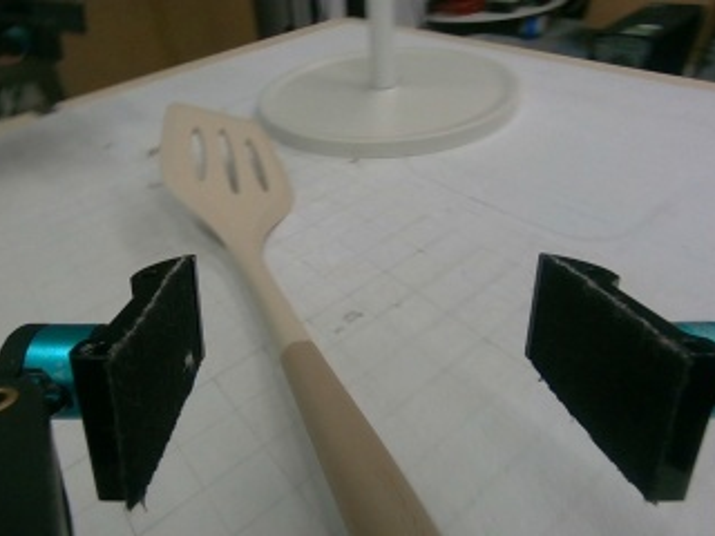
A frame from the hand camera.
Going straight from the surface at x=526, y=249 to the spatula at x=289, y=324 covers 122 mm.
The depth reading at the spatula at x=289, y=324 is 209 mm.
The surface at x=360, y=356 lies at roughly 198 mm from the camera.
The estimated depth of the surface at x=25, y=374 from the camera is 69 mm.
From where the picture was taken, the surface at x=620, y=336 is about 80 mm away.
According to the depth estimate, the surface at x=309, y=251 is 255 mm from the camera.
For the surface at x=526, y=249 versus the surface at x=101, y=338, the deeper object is the surface at x=526, y=249.
